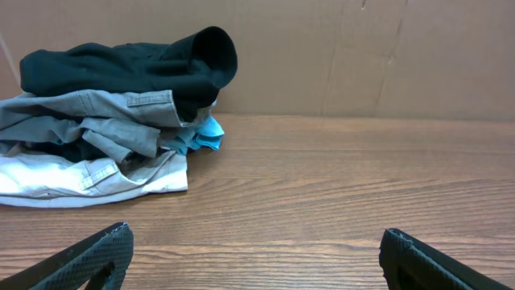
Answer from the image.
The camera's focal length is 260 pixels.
Q1. what's the side-to-side gap from the fingers to the light-blue cloth seen at 199,136
Give it in cm. Number only. Use signs: + is right.
A1. -10.5

Q2. I want to know how far the light-blue cloth seen at 199,136 is from the camera. Give it in cm. Number only.
A2. 46.5

